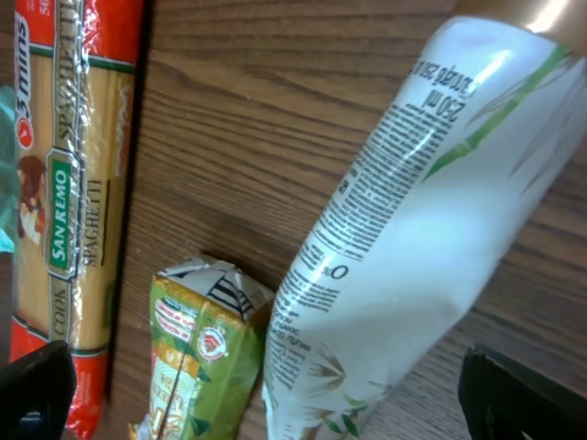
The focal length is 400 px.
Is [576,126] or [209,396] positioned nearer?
[576,126]

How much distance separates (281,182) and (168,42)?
0.332 ft

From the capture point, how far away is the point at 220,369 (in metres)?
0.17

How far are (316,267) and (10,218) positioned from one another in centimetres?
25.2

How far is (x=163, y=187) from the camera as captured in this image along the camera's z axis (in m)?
0.22

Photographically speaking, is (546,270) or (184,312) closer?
(546,270)

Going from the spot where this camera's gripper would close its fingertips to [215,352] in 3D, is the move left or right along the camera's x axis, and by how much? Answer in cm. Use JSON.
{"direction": "left", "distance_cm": 2.6}

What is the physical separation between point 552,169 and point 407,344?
68 mm

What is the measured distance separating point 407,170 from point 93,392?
0.850 feet

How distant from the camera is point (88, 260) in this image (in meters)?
0.23

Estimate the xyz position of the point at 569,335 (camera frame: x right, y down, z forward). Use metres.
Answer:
(0.096, 0.040, 0.145)

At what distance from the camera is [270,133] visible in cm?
18.8

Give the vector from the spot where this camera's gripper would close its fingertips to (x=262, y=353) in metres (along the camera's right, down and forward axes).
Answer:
(-0.007, 0.026, 0.085)

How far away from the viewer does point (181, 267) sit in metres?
0.19

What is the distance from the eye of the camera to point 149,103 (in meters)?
0.22

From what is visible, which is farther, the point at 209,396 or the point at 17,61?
the point at 17,61

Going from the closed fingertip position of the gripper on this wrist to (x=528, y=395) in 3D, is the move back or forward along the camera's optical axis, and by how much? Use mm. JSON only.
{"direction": "back", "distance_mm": 21}

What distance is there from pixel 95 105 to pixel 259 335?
0.14 metres

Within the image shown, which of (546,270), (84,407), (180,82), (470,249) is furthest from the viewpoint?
(84,407)

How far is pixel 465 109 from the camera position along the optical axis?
106 mm

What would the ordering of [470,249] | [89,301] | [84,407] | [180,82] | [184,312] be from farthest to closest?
[84,407] > [89,301] > [180,82] > [184,312] > [470,249]

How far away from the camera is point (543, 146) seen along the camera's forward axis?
10.8cm

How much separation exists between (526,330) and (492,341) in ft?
0.04

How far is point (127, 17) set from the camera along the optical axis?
0.20m

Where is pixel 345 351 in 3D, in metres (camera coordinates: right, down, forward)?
(0.017, 0.044, 0.135)

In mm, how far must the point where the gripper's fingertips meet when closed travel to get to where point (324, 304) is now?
43

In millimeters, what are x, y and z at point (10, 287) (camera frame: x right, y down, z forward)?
(-245, 59, 324)
